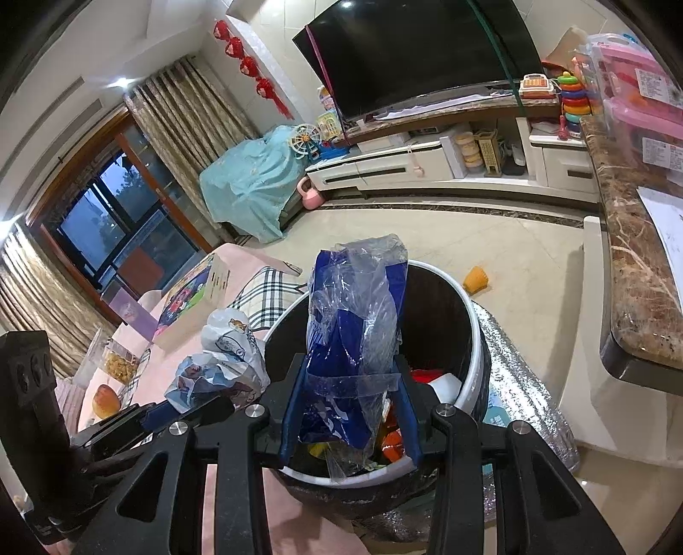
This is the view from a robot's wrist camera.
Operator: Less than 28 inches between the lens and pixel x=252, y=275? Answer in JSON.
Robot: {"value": true}
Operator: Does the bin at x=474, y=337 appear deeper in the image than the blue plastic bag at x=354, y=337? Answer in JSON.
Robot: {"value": true}
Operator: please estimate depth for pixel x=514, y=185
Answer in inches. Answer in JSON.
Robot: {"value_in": 33.4}
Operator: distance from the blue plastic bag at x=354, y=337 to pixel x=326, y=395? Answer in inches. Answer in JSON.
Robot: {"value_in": 1.0}
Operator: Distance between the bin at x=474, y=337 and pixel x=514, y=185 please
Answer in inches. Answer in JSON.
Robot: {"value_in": 40.9}
